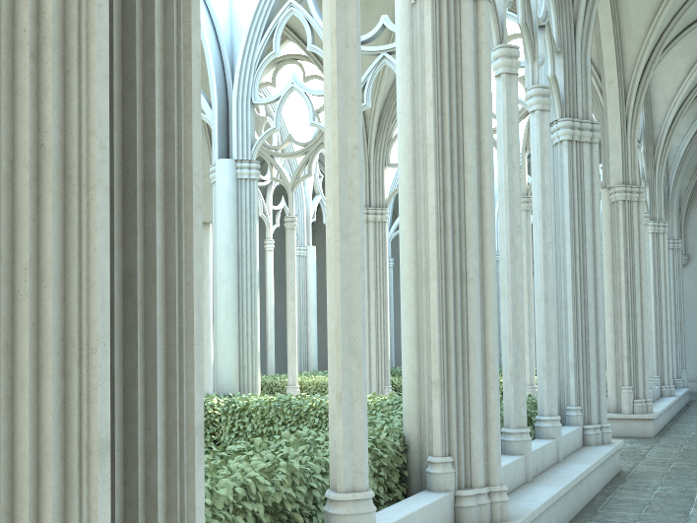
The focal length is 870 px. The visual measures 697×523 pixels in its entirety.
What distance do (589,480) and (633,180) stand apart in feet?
24.4

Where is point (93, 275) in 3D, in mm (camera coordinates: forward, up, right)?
(2225, -36, -641)

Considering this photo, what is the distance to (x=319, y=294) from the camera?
3080 centimetres

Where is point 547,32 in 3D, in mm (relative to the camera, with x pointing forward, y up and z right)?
(9563, 2485, 2174)

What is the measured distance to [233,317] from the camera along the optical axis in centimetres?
1169

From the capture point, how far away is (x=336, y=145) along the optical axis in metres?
4.36

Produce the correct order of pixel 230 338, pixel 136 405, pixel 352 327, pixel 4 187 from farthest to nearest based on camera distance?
pixel 230 338 → pixel 352 327 → pixel 136 405 → pixel 4 187

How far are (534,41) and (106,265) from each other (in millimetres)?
7258

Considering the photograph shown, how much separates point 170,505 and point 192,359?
0.43 meters

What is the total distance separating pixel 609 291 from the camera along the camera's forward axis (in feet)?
46.7

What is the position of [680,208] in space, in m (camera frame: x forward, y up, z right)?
(25.71, 1.58, 9.89)

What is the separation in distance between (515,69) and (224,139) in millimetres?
5670

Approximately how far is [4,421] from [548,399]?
22.6ft

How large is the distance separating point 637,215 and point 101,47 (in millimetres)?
13047

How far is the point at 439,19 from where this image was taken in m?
5.79

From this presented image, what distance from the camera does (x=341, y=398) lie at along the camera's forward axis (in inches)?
166

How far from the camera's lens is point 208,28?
40.6 feet

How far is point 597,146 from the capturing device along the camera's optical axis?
33.0 ft

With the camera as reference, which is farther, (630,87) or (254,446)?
(630,87)

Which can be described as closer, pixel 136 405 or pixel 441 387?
pixel 136 405

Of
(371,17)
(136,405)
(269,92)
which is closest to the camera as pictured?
(136,405)

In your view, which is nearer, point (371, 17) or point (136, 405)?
point (136, 405)

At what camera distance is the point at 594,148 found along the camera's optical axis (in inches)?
396
